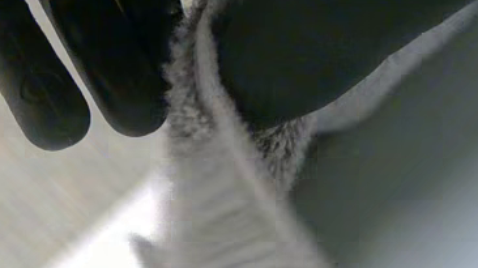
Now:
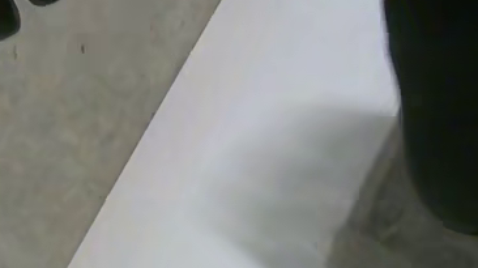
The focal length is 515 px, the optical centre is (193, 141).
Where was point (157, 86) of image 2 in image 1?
[147, 170]
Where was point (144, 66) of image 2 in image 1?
[142, 149]
